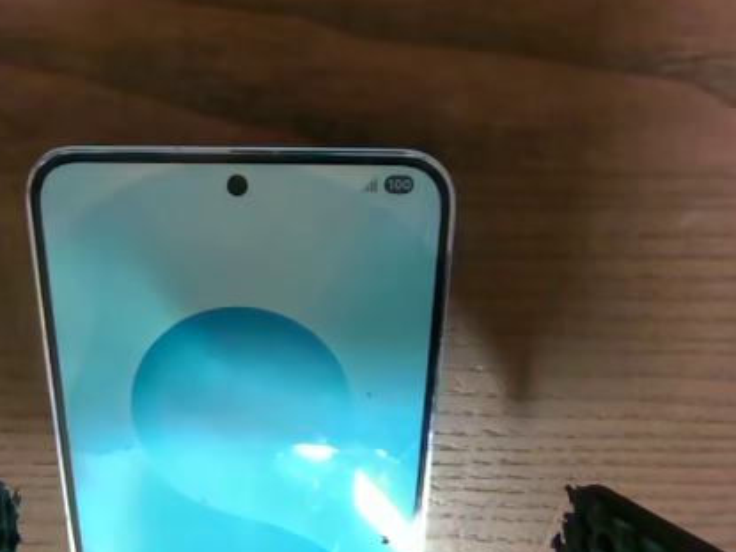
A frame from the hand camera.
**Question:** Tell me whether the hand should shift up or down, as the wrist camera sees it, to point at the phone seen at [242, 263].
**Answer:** Up

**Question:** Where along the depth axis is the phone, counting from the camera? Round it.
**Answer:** 10 cm

